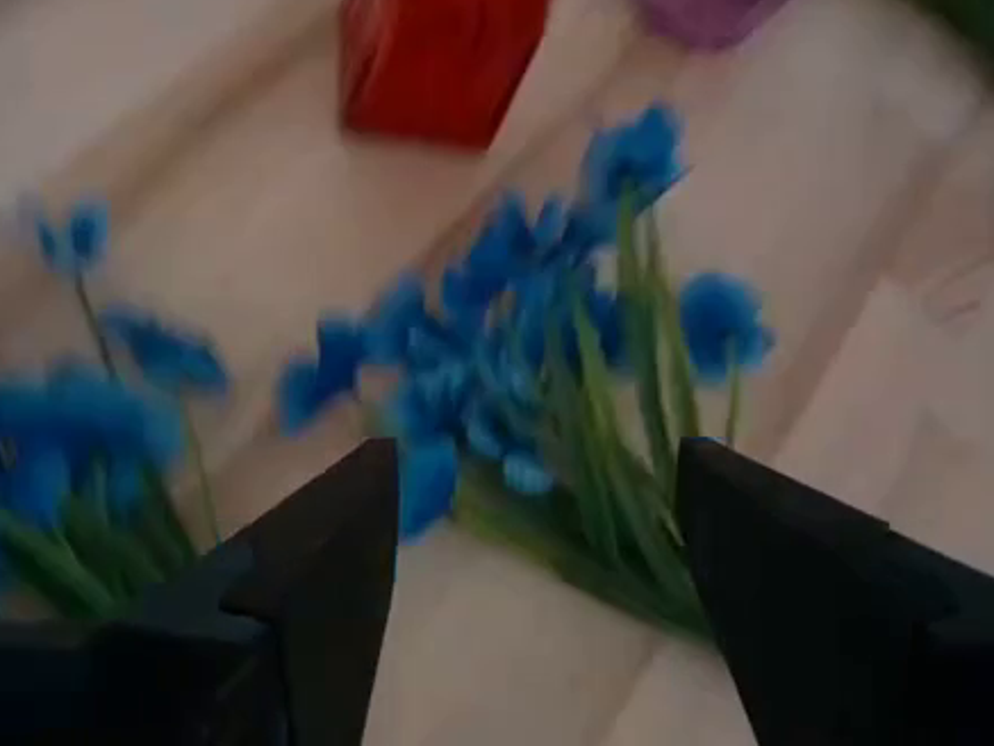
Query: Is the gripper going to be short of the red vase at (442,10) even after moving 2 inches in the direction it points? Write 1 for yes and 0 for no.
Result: 1
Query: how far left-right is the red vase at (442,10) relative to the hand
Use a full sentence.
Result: I need to move sideways to line up with the red vase at (442,10), and the move is 0.8 inches to the left.
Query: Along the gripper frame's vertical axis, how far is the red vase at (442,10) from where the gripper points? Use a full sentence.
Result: The tool-frame vertical offset from the gripper line to the red vase at (442,10) comes out to 2.8 inches up.
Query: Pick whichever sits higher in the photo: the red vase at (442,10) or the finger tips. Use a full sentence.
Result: The red vase at (442,10) is higher in the photo.
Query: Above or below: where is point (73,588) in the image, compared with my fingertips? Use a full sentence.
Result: In the image, point (73,588) is below the fingertips.
